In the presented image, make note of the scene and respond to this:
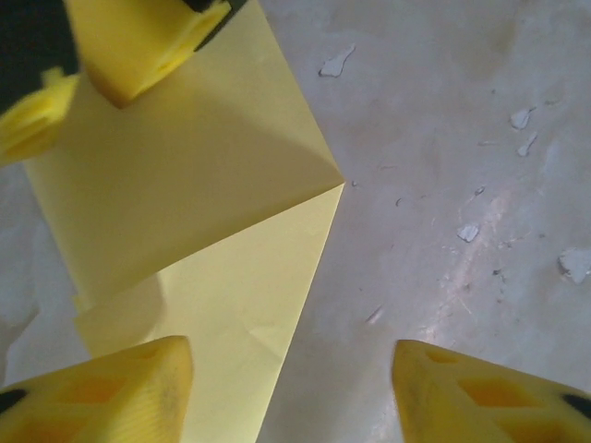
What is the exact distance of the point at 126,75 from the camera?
111mm

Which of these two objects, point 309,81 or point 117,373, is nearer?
point 117,373

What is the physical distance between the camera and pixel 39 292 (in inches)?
4.92

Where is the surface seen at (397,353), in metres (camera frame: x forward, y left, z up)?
(0.091, -0.027, -0.033)

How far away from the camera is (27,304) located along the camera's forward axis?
12.5 cm

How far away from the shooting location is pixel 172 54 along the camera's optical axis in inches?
3.97

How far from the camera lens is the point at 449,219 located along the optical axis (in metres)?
0.132

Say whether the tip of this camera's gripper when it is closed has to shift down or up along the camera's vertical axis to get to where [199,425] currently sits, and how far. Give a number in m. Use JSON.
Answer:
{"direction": "down", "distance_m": 0.034}

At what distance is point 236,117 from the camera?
0.131m

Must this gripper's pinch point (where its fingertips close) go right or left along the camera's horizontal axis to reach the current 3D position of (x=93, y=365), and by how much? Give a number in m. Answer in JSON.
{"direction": "left", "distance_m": 0.041}

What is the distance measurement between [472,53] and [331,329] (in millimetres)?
115

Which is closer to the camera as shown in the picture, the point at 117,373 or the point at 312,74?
the point at 117,373

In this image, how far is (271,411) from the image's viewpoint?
0.413ft

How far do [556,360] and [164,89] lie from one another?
0.173 m

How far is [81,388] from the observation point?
0.070 meters

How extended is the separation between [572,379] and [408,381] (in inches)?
3.60

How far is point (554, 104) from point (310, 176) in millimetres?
97

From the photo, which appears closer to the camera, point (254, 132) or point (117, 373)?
point (117, 373)

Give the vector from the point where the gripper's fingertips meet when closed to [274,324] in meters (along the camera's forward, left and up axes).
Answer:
(0.032, 0.006, 0.000)

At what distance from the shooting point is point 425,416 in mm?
73

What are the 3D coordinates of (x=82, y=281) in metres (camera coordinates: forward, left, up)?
(0.124, 0.071, -0.020)

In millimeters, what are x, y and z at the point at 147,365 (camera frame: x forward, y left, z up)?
(74, 29, -29)

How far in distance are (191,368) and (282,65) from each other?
0.106m

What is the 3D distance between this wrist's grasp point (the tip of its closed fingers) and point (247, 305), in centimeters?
3.6

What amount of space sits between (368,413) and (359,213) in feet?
0.232
